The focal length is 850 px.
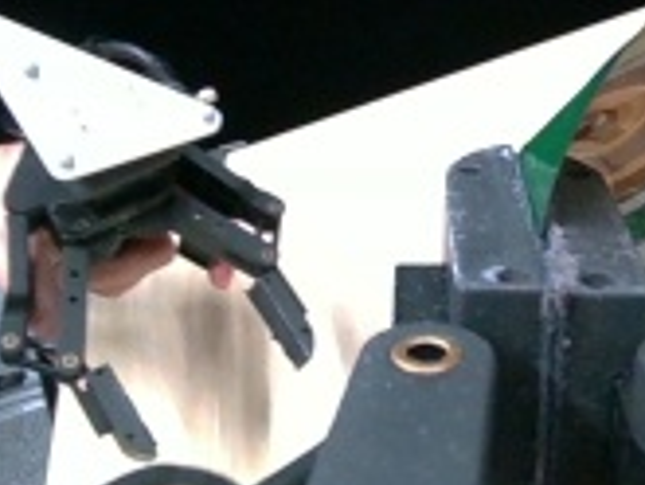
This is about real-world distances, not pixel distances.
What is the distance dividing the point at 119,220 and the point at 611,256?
0.972 feet

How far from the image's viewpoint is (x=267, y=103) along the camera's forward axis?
1.228 m

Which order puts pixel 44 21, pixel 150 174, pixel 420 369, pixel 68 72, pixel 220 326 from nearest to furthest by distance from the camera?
pixel 420 369 → pixel 68 72 → pixel 150 174 → pixel 220 326 → pixel 44 21

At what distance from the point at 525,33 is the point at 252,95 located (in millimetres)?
407

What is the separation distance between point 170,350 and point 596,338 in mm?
399

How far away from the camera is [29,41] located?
1.009 ft

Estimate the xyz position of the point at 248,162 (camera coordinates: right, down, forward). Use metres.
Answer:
(-0.047, -0.054, 0.569)

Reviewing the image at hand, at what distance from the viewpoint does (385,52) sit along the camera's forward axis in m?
1.194

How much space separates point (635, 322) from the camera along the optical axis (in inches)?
2.99

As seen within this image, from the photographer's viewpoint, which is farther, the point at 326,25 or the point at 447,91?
the point at 326,25

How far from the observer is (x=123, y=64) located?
339 millimetres

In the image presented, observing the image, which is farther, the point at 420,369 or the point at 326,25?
the point at 326,25

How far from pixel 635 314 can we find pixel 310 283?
38.9cm

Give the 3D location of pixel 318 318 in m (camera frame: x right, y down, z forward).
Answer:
(0.000, 0.038, 0.441)

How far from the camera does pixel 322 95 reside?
1230 mm

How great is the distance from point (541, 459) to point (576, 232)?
23 millimetres

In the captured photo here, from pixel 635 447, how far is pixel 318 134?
501 mm

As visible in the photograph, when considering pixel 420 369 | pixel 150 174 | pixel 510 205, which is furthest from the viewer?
pixel 150 174

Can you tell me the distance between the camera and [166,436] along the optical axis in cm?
41.8

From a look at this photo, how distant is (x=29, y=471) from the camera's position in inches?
54.16

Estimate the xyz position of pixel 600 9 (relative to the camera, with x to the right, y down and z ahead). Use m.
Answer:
(0.408, -0.341, 1.183)

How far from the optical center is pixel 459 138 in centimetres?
51.2
